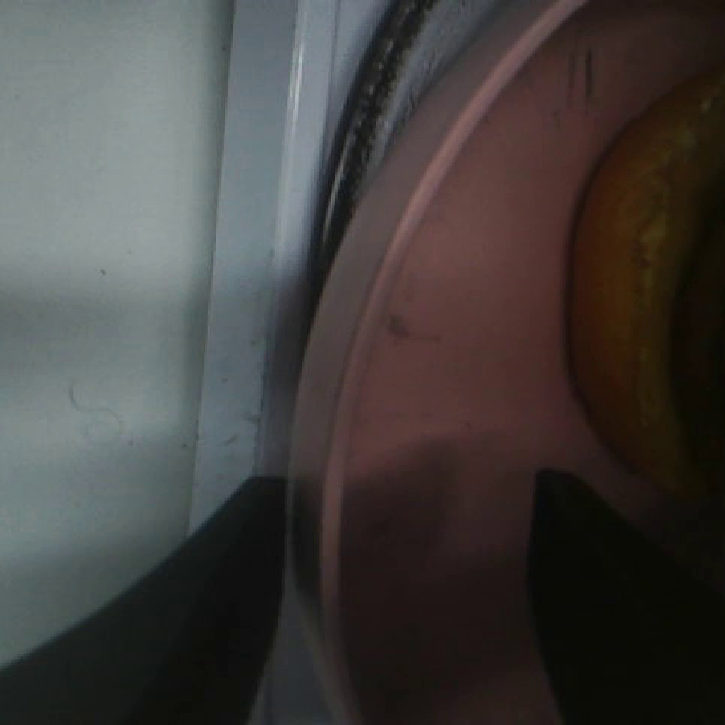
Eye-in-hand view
Suppose the picture is rotated 360 degrees. Which side of the gripper would the burger at [666, 302] then be on, left or right?
Answer: right
If someone said the camera shows the burger at [666, 302] on the gripper's right, would you disagree or agree?
Answer: agree
